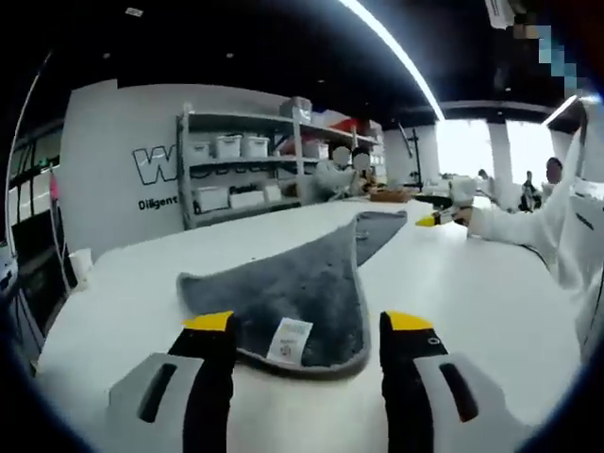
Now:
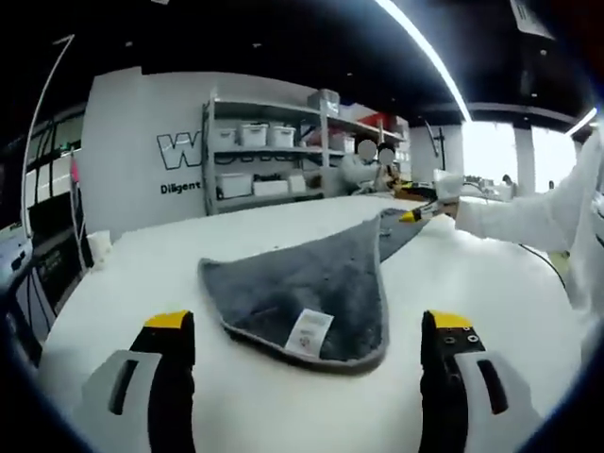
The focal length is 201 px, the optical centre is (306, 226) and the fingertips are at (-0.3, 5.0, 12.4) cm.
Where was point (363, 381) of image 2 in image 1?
[349, 385]
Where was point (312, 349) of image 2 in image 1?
[294, 357]
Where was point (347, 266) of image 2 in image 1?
[325, 273]
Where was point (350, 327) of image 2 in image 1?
[331, 333]
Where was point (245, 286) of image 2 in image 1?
[225, 299]
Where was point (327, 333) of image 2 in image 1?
[308, 341]
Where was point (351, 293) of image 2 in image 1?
[330, 300]
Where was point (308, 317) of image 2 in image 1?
[287, 326]
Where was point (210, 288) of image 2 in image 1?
[191, 303]
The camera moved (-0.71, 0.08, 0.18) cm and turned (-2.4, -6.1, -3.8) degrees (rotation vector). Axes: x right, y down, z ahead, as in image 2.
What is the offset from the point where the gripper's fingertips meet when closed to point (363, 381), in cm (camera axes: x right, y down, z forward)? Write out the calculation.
Match in image 1: (349, 385)
Lens distortion: too large to triangulate
Depth by eye ≈ 11.5 cm
Right of the camera ≈ 4.4 cm
Down from the camera ≈ 11.9 cm
From the fingertips = (right, down, depth) - fingertips = (4.4, 11.9, 11.5) - (-0.3, 5.0, 12.4) = (4.7, 6.9, -0.9) cm
Would the fingertips close on that exact spot? no
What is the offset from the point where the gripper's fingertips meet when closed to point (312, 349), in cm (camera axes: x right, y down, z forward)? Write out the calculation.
Match in image 1: (294, 357)
Lens distortion: too large to triangulate
Depth by eye ≈ 14.2 cm
Right of the camera ≈ 0.5 cm
Down from the camera ≈ 10.1 cm
From the fingertips = (right, down, depth) - fingertips = (0.5, 10.1, 14.2) - (-0.3, 5.0, 12.4) = (0.8, 5.1, 1.8) cm
Would the fingertips close on that exact spot? no
